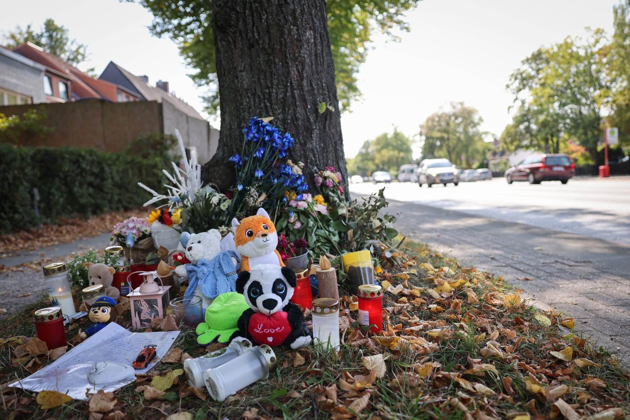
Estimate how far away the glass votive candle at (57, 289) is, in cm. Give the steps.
Endpoints: (53, 263), (65, 317)
True span ≈ 40.2 cm
Span in pixels = √((65 − 53)² + (317 − 263)²) = 55 px
Focal length ≈ 380 px
Distance from the camera = focal length × true span ÷ span in pixels = 380 × 40.2 ÷ 55 = 277.7 cm
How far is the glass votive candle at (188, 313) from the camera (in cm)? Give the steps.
Endpoints: (171, 313), (203, 313)
True span ≈ 20.8 cm
Span in pixels = 203 − 171 = 32 px
Distance from the camera = focal length × true span ÷ span in pixels = 380 × 20.8 ÷ 32 = 247.0 cm
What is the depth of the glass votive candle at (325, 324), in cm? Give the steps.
Endpoints: (324, 297), (325, 347)
True span ≈ 27.1 cm
Span in pixels = √((325 − 324)² + (347 − 297)²) = 50 px
Distance from the camera = focal length × true span ÷ span in pixels = 380 × 27.1 ÷ 50 = 206.0 cm
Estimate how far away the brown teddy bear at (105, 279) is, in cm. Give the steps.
Endpoints: (87, 271), (119, 291)
True span ≈ 29.5 cm
Span in pixels = √((119 − 87)² + (291 − 271)²) = 38 px
Distance from the camera = focal length × true span ÷ span in pixels = 380 × 29.5 ÷ 38 = 295.0 cm
